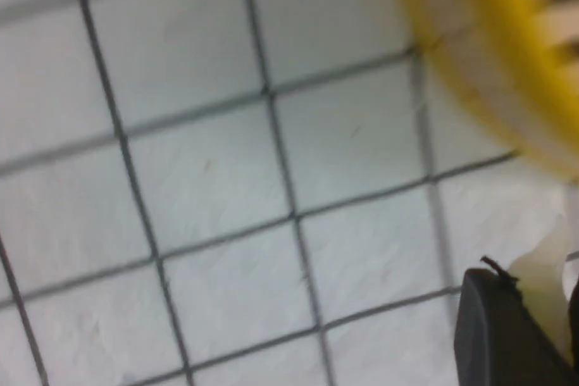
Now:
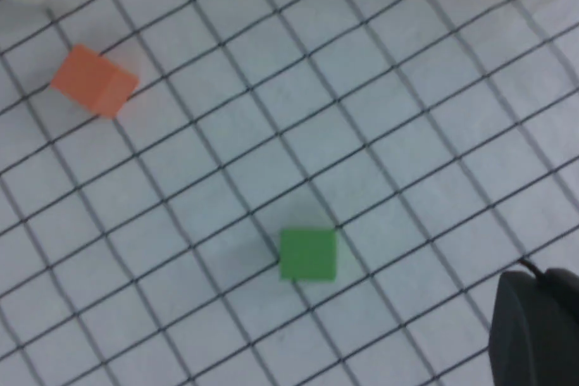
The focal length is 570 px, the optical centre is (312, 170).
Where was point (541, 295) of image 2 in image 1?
on the gripper
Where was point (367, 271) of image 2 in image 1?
out of view
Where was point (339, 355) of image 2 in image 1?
out of view
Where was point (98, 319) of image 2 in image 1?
out of view
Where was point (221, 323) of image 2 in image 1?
out of view
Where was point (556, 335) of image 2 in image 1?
on the gripper
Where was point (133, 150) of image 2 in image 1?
out of view
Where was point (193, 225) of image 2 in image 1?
out of view
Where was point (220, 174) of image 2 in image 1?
out of view
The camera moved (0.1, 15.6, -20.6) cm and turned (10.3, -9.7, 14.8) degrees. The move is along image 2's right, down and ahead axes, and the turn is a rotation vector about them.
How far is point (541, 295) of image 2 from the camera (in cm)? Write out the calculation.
Match in image 1: it moves with the camera, so can't triangulate
Depth: about 10.4 cm
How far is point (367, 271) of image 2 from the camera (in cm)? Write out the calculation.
Match in image 1: out of view, so can't triangulate
Depth: about 38.9 cm
